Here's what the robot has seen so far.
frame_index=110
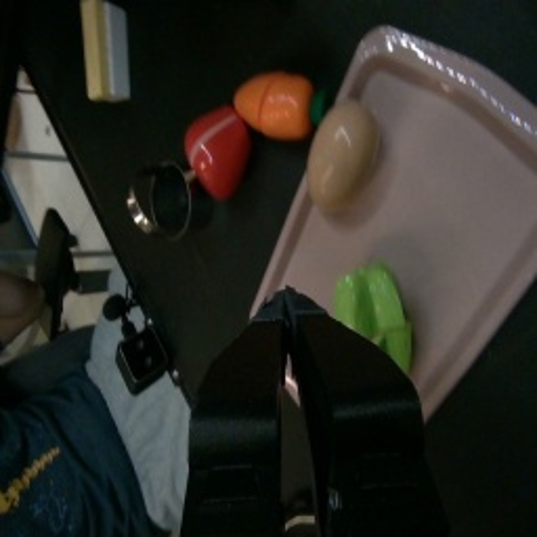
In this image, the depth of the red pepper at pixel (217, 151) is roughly 0.275m.
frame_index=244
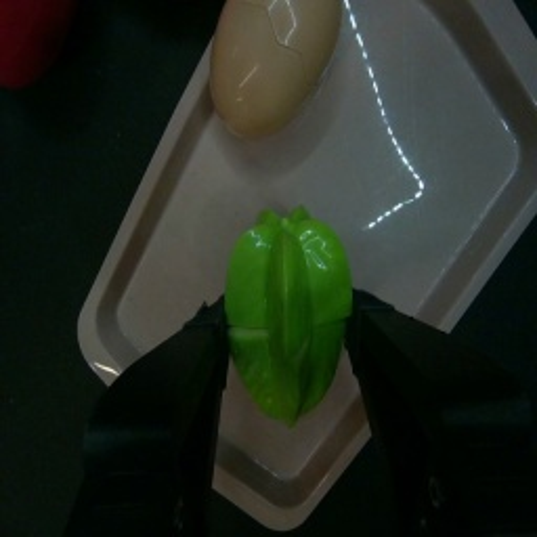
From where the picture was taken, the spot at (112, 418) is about 0.072m away.
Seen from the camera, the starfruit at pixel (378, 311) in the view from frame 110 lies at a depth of 0.220m.
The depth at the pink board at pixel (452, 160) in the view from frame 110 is 0.212m.
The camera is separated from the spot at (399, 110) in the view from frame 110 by 0.226m.
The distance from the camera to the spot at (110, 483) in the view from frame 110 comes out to 0.610m.
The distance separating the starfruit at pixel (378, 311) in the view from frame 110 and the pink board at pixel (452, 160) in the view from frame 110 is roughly 0.087m.
